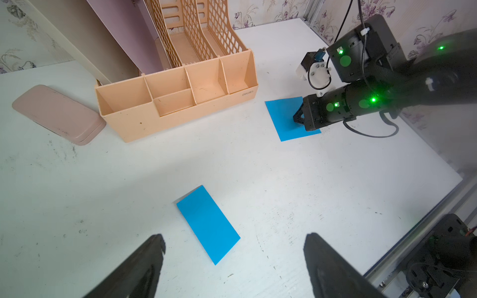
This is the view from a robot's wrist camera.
Operator: If the camera had to face the peach plastic desk organiser near (148, 103) squarely, which way would it rotate, left or right?
Robot: Left
Operator: For someone standing behind the camera and looking the same way, is the pink case near (60, 114) to their right or left?
Robot: Left
